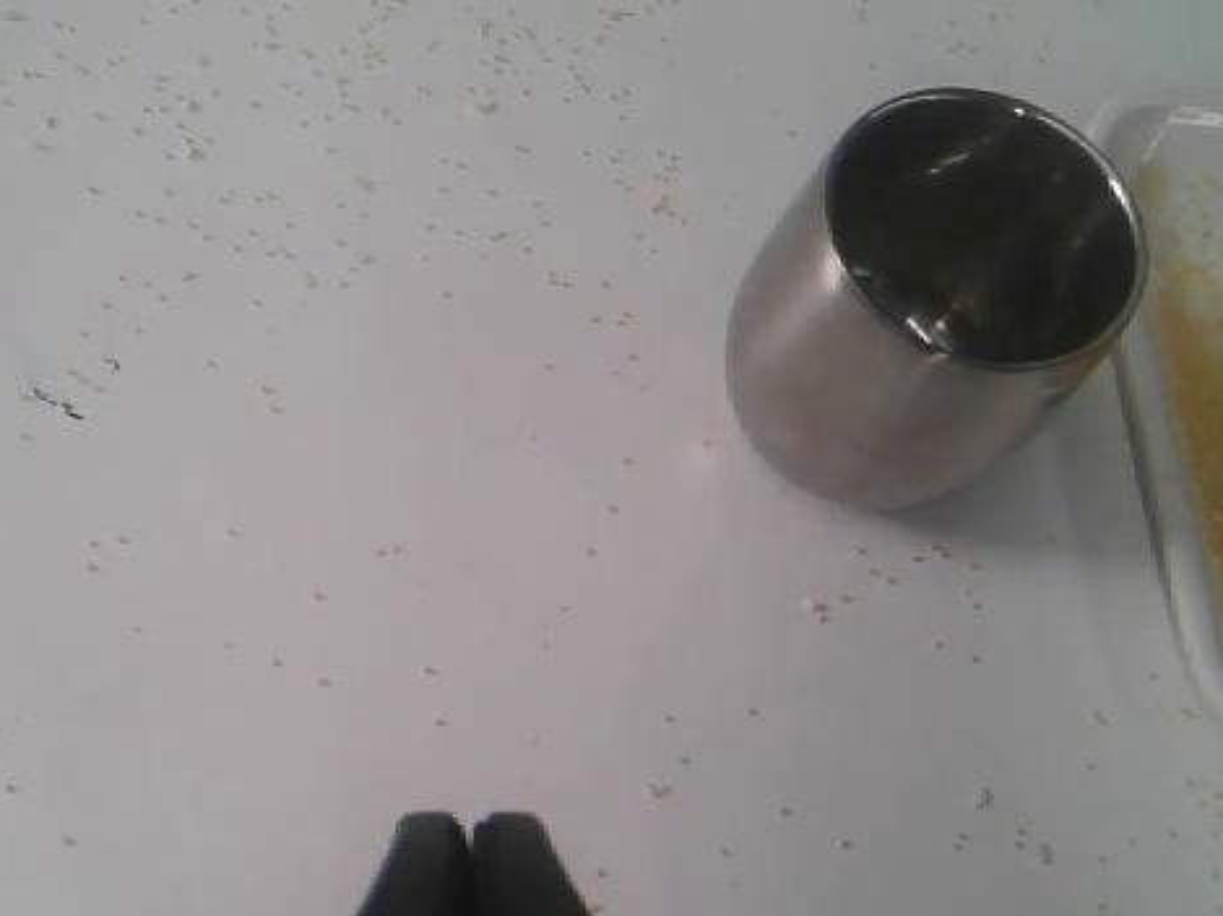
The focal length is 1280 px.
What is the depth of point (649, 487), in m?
0.308
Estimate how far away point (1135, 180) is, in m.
0.354
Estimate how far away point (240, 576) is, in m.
0.289
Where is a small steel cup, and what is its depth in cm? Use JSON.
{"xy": [953, 271], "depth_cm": 29.5}
